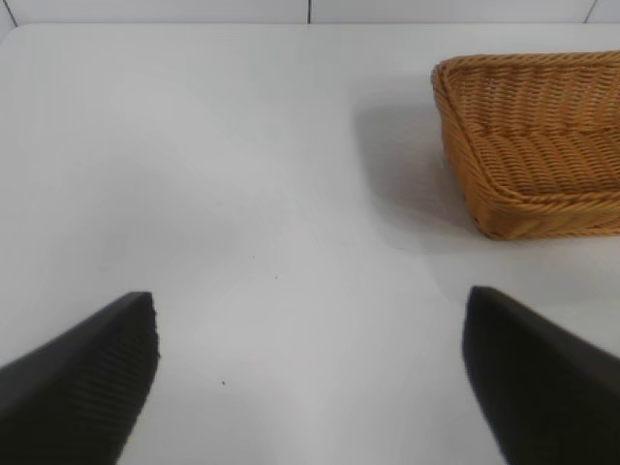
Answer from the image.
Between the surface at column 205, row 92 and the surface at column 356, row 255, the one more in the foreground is the surface at column 356, row 255.
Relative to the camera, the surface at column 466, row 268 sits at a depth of 436 mm.
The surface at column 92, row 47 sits 654 mm from the camera.
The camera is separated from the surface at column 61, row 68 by 620 mm.
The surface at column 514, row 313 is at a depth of 103 mm.
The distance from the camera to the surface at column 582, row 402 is 76 mm.
